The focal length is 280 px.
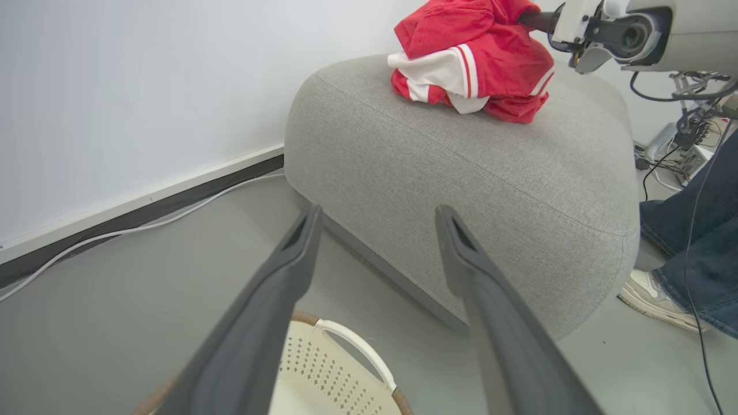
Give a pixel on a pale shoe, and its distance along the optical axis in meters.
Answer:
(651, 291), 0.578 meters

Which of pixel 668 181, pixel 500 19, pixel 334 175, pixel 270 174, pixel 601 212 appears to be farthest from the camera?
pixel 668 181

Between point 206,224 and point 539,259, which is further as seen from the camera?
point 206,224

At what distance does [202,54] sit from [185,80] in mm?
48

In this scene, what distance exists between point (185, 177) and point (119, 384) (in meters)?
0.335

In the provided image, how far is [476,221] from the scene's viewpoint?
12.94 inches

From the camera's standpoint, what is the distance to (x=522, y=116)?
36.5cm

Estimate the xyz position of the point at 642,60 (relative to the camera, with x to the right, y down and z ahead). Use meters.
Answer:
(0.277, -0.141, 0.266)

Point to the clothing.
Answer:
(485, 57)

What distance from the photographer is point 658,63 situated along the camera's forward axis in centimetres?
25.7

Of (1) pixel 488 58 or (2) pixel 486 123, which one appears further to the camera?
(2) pixel 486 123

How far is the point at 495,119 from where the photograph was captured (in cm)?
37.3

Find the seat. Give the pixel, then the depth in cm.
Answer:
(462, 173), 33.4 cm

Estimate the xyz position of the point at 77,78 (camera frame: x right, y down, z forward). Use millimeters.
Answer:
(-354, -149, 324)

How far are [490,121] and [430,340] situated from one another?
0.349m

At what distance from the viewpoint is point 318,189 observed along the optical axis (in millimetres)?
477

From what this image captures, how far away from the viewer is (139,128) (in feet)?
1.355

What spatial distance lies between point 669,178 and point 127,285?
187.7 cm

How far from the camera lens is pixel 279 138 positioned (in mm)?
656

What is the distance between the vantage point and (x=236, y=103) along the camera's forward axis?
0.522 meters
